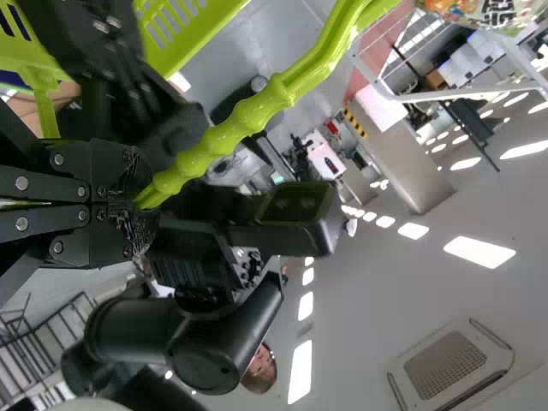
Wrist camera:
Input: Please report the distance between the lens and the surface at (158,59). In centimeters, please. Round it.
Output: 41
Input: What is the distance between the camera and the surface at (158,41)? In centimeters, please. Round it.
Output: 41
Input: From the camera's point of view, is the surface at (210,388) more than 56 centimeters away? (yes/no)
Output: no
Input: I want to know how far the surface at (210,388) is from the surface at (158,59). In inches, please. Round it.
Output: 15
